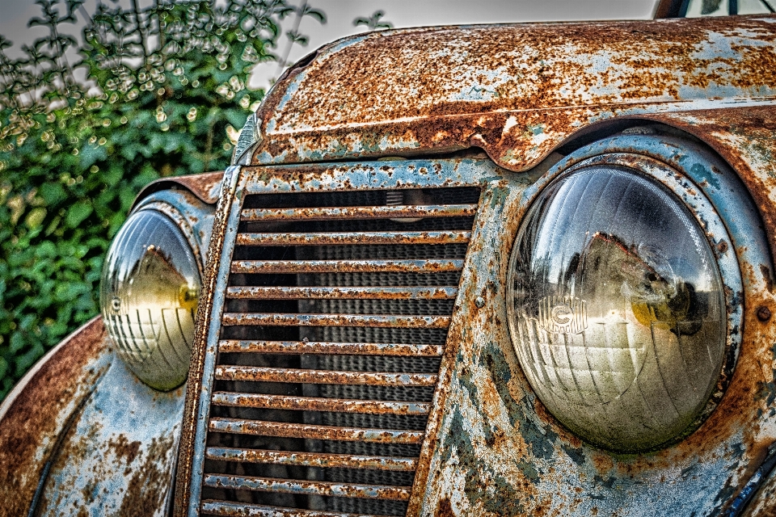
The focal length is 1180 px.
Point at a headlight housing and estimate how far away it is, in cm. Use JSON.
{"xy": [622, 302], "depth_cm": 85.9}
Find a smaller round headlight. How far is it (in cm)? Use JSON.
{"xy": [152, 298], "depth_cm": 117.1}
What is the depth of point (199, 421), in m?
1.074
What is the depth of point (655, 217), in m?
0.857
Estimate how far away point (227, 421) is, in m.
1.066
